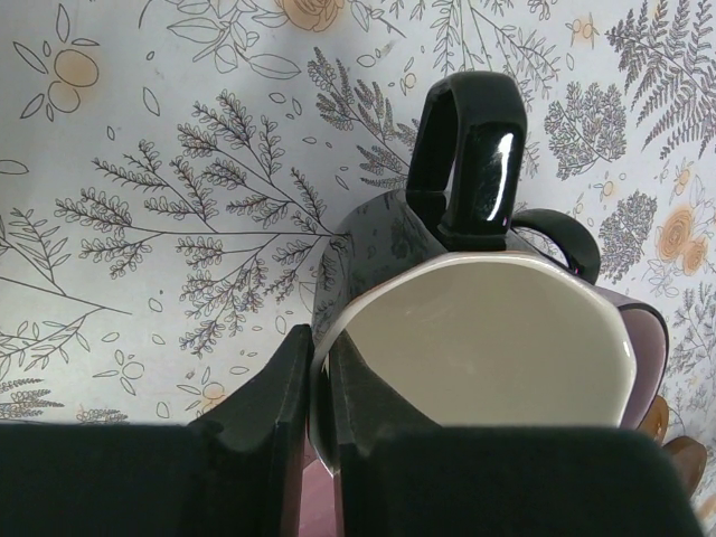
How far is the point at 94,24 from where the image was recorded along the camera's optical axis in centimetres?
14.8

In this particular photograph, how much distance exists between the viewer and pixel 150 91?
0.162 m

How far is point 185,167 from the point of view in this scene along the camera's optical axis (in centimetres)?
17.6

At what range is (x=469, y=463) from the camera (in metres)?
0.032

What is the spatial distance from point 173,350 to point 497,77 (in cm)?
15.7

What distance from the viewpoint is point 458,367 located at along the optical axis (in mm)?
157

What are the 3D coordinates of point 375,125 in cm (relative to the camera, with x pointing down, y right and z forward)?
(-6.2, 0.7, 21.0)

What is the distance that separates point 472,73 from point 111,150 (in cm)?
12.2

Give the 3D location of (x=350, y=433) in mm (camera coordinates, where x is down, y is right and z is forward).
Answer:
(24, -1, 69)

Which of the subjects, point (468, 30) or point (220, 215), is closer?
point (220, 215)

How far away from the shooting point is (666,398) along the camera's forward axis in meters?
0.441

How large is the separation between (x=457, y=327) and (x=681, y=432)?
45.4 cm

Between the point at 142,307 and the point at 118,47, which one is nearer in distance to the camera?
the point at 118,47

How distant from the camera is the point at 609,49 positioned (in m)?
0.268

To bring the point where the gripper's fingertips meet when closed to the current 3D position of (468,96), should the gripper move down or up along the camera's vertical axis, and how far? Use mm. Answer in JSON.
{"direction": "up", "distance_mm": 60}

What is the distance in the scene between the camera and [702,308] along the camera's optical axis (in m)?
0.419

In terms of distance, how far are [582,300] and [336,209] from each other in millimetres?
118

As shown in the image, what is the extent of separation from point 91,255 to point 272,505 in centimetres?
14.7

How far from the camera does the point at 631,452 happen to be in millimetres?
34

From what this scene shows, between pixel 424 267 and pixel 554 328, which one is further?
pixel 554 328

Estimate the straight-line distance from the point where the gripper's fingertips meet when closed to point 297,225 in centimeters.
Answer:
7.1

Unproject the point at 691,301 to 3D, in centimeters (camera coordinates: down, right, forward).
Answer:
(2.7, 27.2, 40.6)

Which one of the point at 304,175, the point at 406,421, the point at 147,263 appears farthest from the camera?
the point at 304,175

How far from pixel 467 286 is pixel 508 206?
40mm

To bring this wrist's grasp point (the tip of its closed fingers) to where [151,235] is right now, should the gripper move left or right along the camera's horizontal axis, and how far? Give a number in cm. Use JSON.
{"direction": "left", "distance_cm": 6.6}

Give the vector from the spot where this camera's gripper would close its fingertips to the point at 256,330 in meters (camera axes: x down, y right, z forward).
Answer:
(0.007, -0.034, 0.063)

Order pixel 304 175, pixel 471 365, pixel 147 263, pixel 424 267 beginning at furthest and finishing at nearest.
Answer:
pixel 304 175
pixel 147 263
pixel 471 365
pixel 424 267
